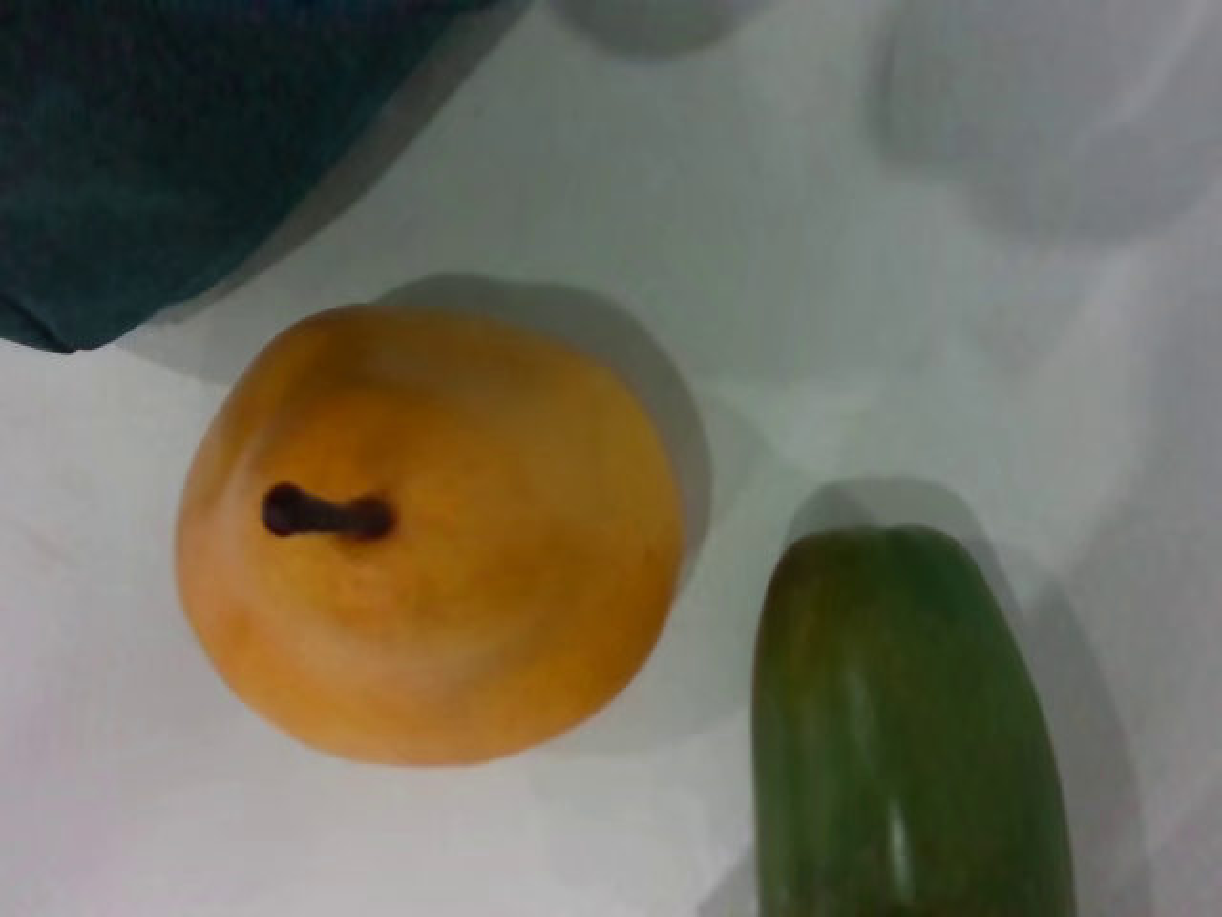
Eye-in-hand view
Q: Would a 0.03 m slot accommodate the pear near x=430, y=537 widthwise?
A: no
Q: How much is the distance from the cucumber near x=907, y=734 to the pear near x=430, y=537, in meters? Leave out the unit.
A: 0.073
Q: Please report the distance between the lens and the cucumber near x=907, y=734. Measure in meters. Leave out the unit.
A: 0.164
